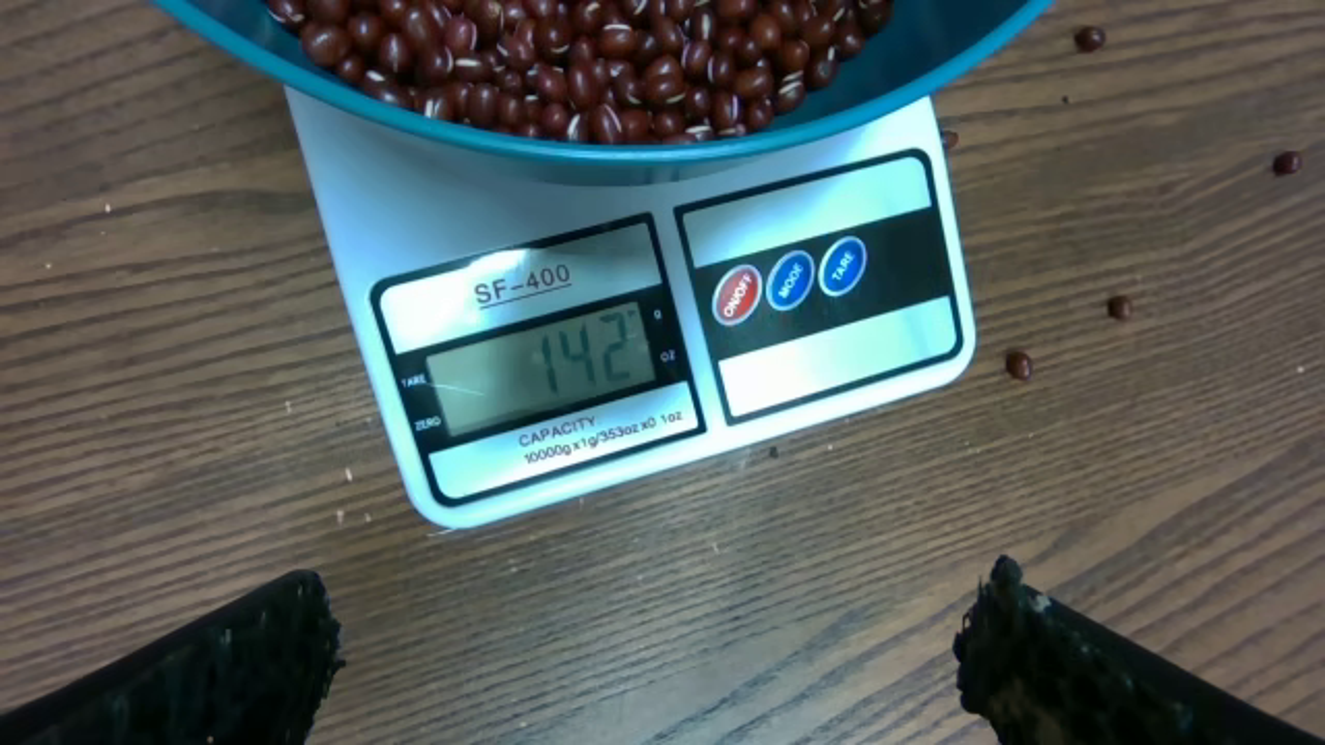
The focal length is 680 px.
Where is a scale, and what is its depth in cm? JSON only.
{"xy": [609, 330], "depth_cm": 16.3}
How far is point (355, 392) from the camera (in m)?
0.17
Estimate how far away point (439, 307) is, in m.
0.16
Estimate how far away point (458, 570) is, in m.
0.17
